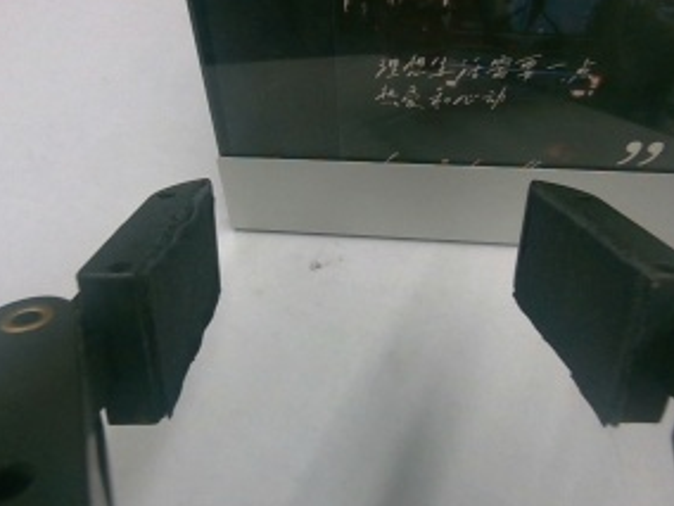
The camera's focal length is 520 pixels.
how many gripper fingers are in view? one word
Two
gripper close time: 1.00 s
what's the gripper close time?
1.00 s
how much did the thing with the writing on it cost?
Can't tell its price from the photo.
Does the dark panel at (499,62) or the spot at pixel (195,253) sit farther from the camera?
The dark panel at (499,62)
Looking at this photo, what's the depth of the spot at pixel (288,105), in inches? A rough figure will do. Don't use digits.
Six inches
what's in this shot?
Black gripper fingers over a white surface, facing a glossy dark panel with light Chinese writing and a pale strip along its bottom.
